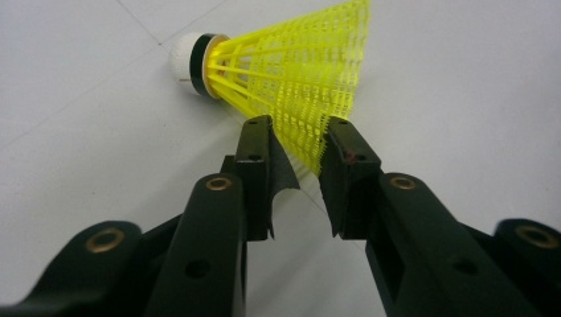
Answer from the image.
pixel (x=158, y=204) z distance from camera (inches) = 4.8
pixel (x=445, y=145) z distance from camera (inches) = 5.6
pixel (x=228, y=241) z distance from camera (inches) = 2.1
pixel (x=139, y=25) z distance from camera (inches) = 5.7
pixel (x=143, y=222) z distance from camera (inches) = 4.7
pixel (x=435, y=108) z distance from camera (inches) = 5.8
